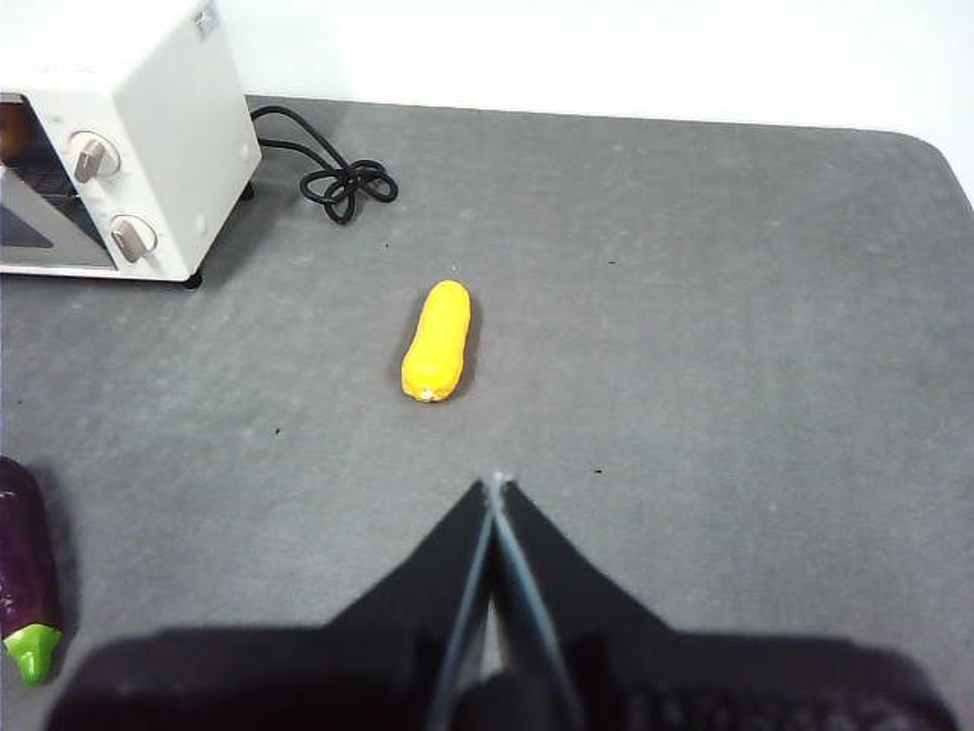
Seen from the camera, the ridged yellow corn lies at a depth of 21 inches.
